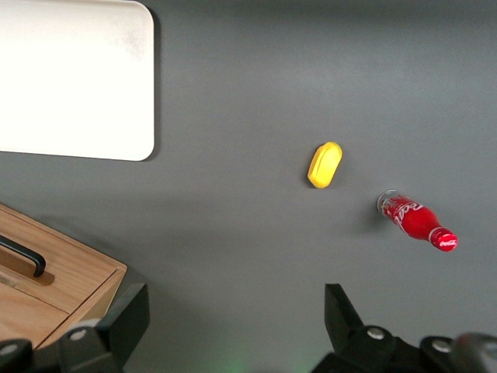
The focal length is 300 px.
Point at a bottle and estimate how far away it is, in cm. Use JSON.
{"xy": [413, 217], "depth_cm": 44.4}
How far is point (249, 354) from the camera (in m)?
0.643
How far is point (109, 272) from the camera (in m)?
0.561
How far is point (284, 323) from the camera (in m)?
0.625
